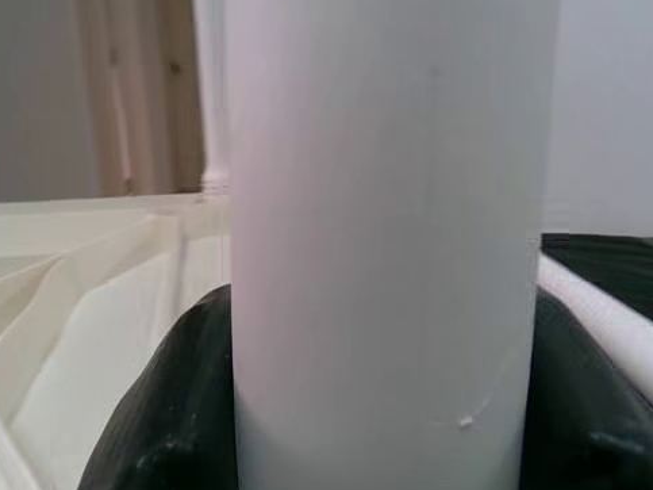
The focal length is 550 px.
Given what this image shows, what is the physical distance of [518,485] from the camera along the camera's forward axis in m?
0.065

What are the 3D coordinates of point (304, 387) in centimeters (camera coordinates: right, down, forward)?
(-0.2, 1.5, 5.8)

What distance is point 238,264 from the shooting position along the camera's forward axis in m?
0.064

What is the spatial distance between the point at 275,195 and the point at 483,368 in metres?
0.029

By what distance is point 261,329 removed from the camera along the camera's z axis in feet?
0.198

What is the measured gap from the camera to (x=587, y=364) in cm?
6.2

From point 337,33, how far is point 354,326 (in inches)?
1.17

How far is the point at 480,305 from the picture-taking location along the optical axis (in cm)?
5.8

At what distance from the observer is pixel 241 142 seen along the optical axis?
0.204 ft

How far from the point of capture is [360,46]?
0.179 feet

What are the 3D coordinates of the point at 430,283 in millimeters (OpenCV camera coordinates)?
(11, 4, 56)

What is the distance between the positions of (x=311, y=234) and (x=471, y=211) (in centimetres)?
1.7

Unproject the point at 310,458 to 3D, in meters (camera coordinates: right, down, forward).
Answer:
(-0.002, 0.023, 0.059)

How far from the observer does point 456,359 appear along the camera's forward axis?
5.8 cm

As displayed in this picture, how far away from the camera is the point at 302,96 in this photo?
0.056 meters
